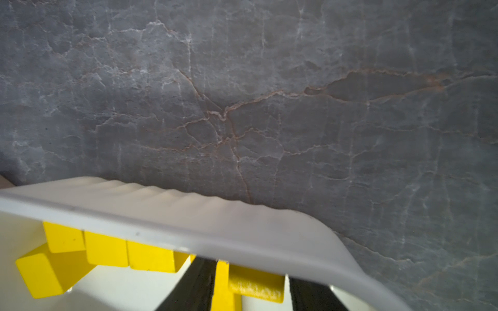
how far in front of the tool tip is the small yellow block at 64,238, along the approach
about 0.8cm

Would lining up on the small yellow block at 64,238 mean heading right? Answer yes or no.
no

